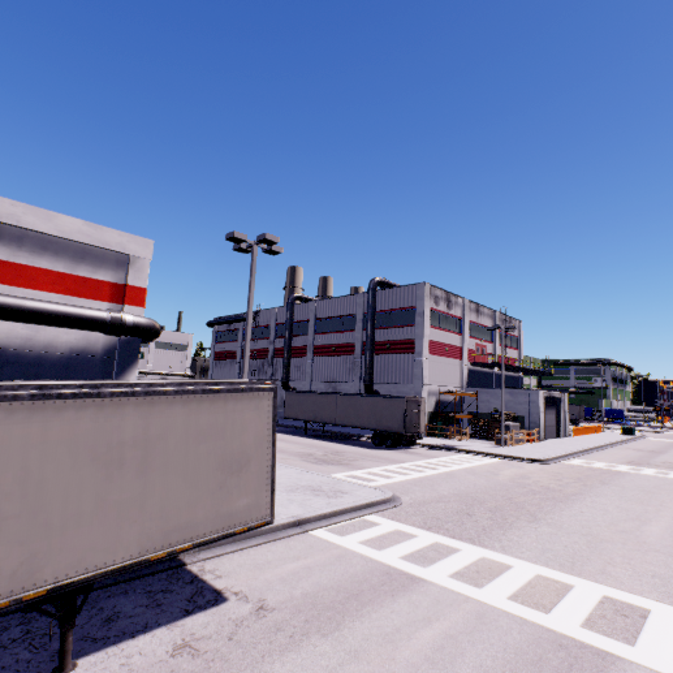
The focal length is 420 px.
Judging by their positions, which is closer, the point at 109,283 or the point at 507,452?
the point at 109,283

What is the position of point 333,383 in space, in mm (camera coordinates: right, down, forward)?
(-185, 5497, 48100)

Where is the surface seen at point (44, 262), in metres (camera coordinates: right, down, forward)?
(-12.39, -3.13, 18.36)

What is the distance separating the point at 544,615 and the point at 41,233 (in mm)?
21894

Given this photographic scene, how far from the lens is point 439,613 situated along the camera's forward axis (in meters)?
7.87

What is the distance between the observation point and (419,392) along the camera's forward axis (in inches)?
1552

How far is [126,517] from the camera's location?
656 cm

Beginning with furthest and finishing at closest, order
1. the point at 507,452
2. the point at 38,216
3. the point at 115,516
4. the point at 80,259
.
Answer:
the point at 507,452
the point at 80,259
the point at 38,216
the point at 115,516

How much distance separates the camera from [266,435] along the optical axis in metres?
8.43

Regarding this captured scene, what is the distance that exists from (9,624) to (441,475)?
18.3m

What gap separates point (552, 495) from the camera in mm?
18049

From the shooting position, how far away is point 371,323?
141 feet

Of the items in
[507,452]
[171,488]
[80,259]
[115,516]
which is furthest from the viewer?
[507,452]

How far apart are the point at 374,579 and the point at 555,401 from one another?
4147cm

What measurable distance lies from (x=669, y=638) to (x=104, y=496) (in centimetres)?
996

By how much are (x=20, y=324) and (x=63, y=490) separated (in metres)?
15.0

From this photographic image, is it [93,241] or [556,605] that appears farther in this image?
[93,241]

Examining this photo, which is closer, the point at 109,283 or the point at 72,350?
the point at 72,350

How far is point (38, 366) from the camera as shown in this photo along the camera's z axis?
708 inches

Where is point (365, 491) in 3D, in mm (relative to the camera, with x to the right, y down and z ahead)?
(1168, 6143, 16381)

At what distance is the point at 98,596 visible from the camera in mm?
8194

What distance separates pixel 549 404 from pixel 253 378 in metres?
38.2

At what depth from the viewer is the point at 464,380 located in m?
45.1
